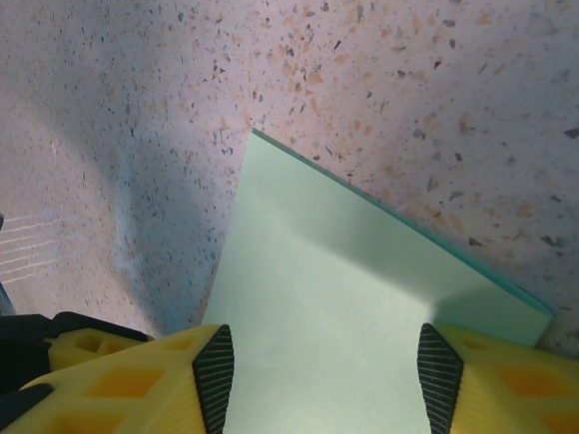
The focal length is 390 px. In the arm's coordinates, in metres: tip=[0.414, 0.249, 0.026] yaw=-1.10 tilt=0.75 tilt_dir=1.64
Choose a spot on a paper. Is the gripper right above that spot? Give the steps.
Paper: at (329, 285)
Spot straight below the gripper: (368, 316)
Error right in the image ≈ -0.013 m
Error up in the image ≈ 0.005 m
Image right, in the arm's axes = (cos(yaw), sin(yaw)) = (cos(-1.10), sin(-1.10)) = (0.454, -0.891)
Image up, in the arm's axes = (-sin(yaw), cos(yaw)) = (0.891, 0.454)
Move = error right × image right + error up × image up = -0.013 × (0.454, -0.891) + 0.005 × (0.891, 0.454) = (-0.001, 0.014) m
New position = tip + move = (0.414, 0.249) + (-0.001, 0.014) = (0.413, 0.263) m
Length of the move = √((-0.001)² + 0.014²) = 0.014 m
Lined up (within 0.02 m)? 0.014 < 0.02, so yes
